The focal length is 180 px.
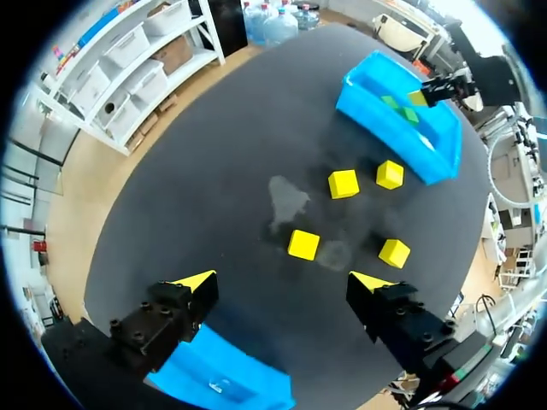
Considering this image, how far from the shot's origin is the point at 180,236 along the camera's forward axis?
0.232 meters

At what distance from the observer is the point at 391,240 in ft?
0.724

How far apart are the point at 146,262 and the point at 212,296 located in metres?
0.213

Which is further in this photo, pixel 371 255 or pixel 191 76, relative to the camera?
pixel 191 76

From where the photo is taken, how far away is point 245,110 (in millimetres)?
263

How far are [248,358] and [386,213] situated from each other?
305 millimetres

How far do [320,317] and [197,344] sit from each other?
6.83 inches

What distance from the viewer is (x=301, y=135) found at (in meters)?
0.257

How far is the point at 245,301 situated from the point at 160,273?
143 millimetres

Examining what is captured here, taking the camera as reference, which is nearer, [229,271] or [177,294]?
[177,294]

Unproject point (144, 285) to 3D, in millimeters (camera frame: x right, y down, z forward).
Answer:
(-230, 129, 217)

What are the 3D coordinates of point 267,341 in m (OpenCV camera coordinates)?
(-0.020, 0.195, 0.212)

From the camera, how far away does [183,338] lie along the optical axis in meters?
0.059

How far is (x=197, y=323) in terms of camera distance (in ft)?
0.253

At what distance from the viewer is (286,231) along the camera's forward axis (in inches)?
9.29

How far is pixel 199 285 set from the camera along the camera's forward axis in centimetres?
8.8

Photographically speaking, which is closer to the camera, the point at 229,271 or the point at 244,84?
the point at 229,271

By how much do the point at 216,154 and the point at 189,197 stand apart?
0.077 m

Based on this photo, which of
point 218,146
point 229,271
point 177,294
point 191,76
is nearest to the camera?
point 177,294

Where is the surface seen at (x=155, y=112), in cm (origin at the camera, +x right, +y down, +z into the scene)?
(-102.6, -78.7, 104.4)

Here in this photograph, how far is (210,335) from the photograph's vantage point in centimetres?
19.7

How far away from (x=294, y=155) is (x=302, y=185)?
4.6 cm

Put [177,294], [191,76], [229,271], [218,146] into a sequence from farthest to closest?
[191,76] > [218,146] > [229,271] > [177,294]
